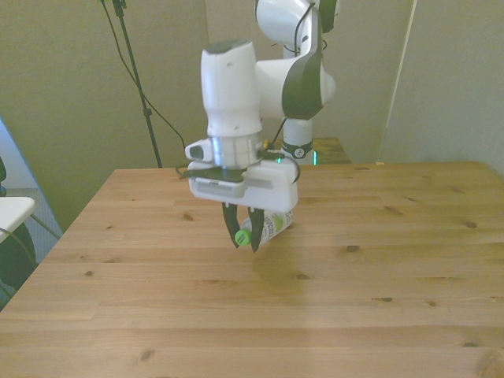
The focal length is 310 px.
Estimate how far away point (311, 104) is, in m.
0.475
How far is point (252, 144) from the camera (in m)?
0.457
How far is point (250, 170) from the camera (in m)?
0.477
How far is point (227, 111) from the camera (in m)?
0.434
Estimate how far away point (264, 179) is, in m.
0.473
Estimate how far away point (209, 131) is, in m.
0.473
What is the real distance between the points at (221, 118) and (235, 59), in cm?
8.1
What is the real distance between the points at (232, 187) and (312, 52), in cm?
24.6
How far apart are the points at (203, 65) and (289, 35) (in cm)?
26.4
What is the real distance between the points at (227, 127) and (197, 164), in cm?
11.1
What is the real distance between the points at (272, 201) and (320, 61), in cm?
22.7
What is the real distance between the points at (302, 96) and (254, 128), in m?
0.088
